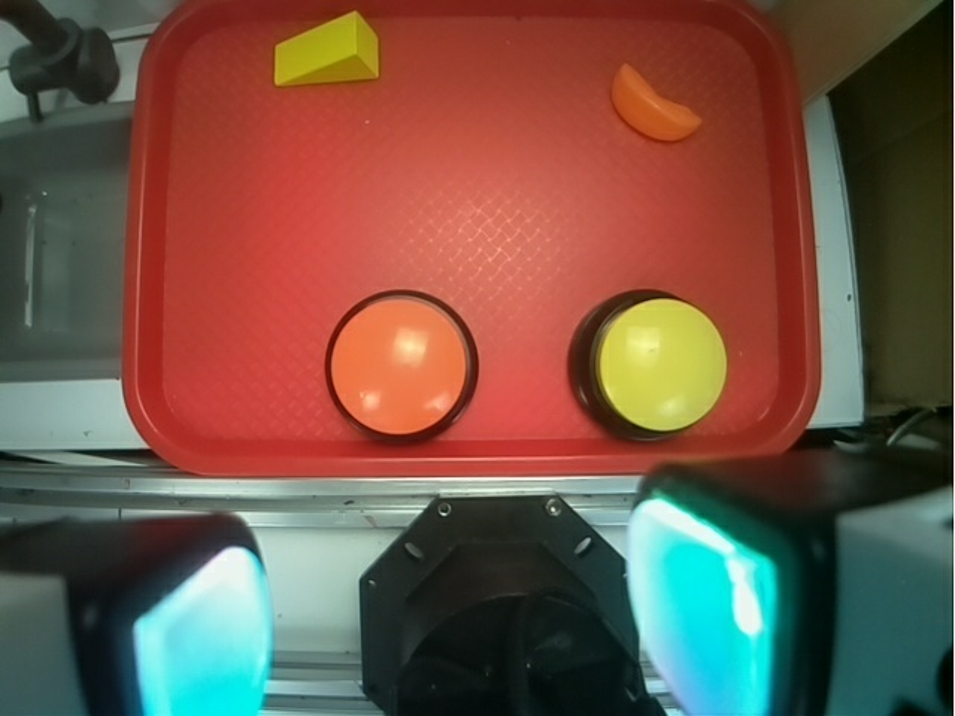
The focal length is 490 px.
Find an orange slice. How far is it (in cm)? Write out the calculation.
Position in the image: (651, 103)
Edges: (612, 82), (685, 136)
Size in the image = sqrt((685 - 612)**2 + (136 - 82)**2) = 91 px
Physical size ~ 5.6 cm
Distance from the camera = focal length * physical size / size in the image = 490 * 5.6 / 91 = 30.2 cm
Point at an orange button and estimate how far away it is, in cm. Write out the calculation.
Position in the image: (399, 363)
Edges: (326, 366), (476, 366)
Size in the image = 476 - 326 = 150 px
Physical size ~ 8.0 cm
Distance from the camera = focal length * physical size / size in the image = 490 * 8.0 / 150 = 26.1 cm
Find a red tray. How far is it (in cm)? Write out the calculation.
Position in the image: (449, 225)
Edges: (127, 238), (812, 238)
Size in the image = 812 - 127 = 685 px
Physical size ~ 40.5 cm
Distance from the camera = focal length * physical size / size in the image = 490 * 40.5 / 685 = 29.0 cm
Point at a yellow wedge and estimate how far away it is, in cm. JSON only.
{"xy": [327, 51], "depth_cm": 28.6}
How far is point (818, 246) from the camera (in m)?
0.296
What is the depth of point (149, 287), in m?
0.282
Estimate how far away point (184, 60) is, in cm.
29.8
